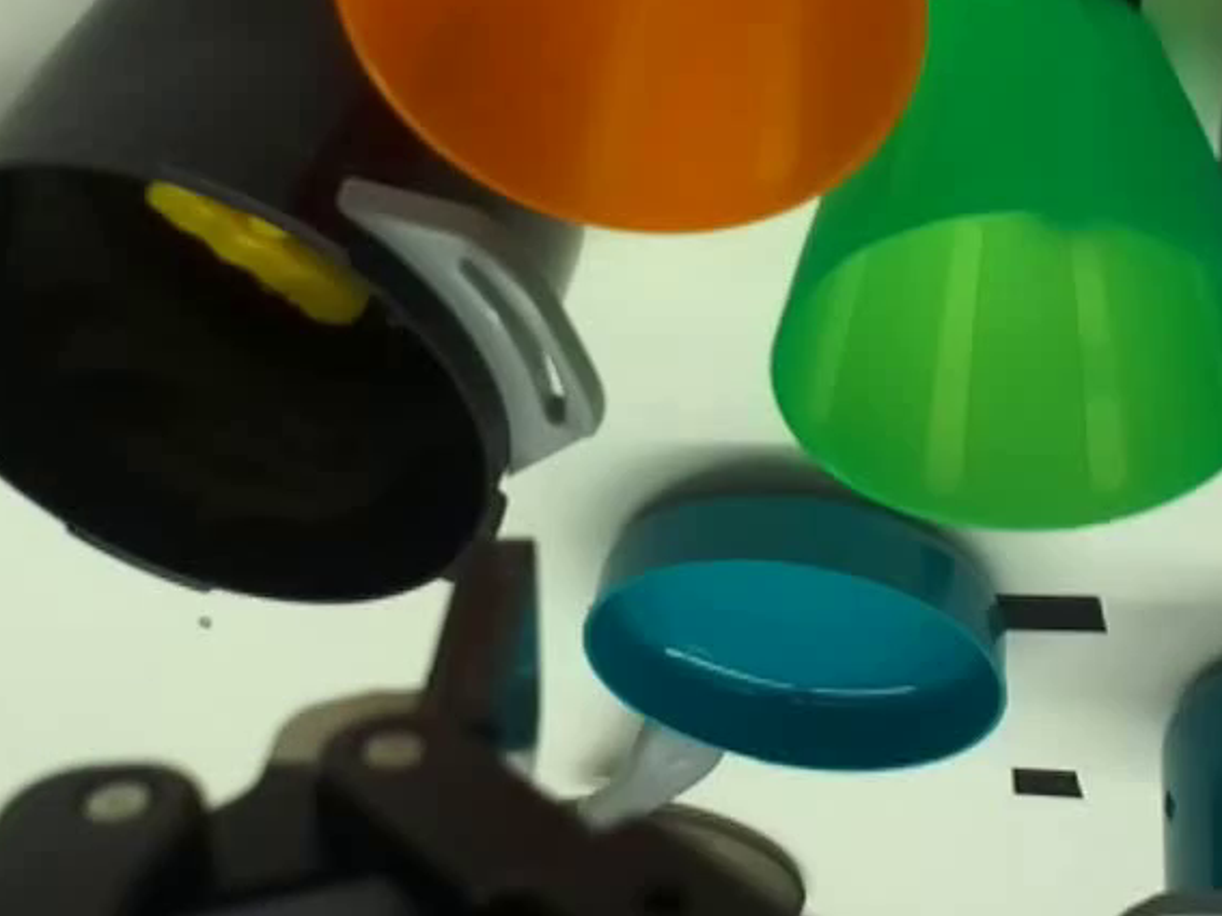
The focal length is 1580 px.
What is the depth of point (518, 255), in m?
0.26
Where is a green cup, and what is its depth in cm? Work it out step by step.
Location: (1022, 361)
Edges: (931, 518), (1172, 69)
Apparent size = sqrt((1172 - 931)**2 + (518 - 69)**2) = 510 px
Physical size ~ 8.7 cm
Depth = focal length * physical size / apparent size = 1580 * 8.7 / 510 = 27.0 cm
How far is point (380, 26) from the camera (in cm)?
22.8
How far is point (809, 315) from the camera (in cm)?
26.5
